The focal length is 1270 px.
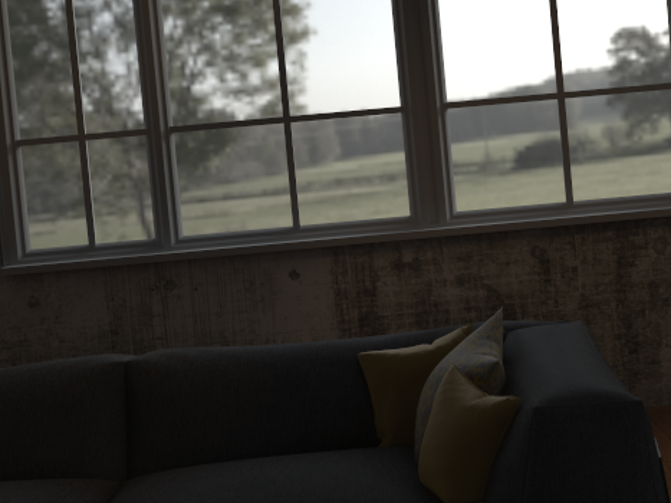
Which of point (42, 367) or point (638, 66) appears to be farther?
point (638, 66)

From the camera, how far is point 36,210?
251 inches

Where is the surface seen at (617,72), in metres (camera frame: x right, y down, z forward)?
(1.39, -0.88, 6.18)

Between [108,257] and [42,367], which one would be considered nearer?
[42,367]

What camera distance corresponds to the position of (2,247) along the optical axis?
6.40 metres

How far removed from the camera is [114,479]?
152 inches

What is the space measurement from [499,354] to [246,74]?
3.17 metres

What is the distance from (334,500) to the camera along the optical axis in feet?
10.4

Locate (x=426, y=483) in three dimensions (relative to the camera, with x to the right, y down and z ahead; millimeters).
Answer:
(227, 575, 3197)

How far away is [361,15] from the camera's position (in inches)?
245

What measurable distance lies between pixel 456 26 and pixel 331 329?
63.4 inches

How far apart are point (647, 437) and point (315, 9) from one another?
3.82 metres

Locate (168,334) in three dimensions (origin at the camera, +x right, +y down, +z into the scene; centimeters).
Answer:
(-81, 40, 633)

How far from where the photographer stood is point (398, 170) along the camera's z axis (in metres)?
6.28

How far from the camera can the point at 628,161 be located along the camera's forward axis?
622 centimetres

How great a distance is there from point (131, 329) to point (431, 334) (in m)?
2.78

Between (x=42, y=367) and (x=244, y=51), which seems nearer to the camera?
(x=42, y=367)

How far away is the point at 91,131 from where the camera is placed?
6.33 m

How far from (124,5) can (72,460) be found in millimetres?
3061

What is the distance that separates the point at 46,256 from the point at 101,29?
1.14 metres

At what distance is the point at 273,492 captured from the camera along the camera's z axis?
3245 mm
